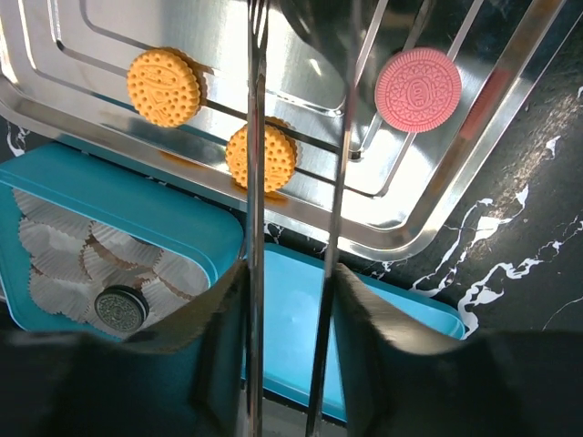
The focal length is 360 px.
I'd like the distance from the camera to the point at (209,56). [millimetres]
About 218 millimetres
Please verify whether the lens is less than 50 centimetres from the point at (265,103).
Yes
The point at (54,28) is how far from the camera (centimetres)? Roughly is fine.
About 23 centimetres
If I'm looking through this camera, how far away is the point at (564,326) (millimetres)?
About 264 millimetres
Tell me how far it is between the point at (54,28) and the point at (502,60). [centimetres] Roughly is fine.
About 27 centimetres
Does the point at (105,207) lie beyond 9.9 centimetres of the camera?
Yes
